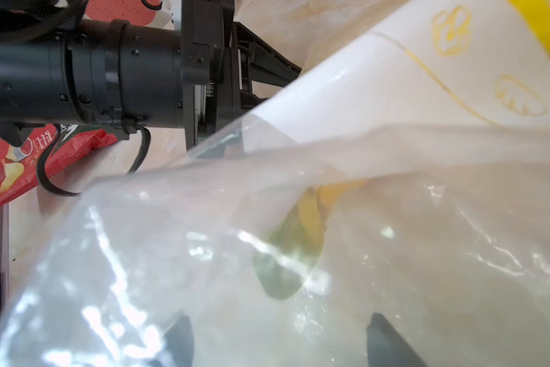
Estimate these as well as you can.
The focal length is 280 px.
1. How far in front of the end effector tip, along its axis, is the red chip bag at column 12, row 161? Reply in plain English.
Estimated 27 cm.
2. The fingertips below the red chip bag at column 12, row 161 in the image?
Yes.
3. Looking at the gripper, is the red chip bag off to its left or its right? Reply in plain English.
Left!
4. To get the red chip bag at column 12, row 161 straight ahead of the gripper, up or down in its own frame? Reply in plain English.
Move down.
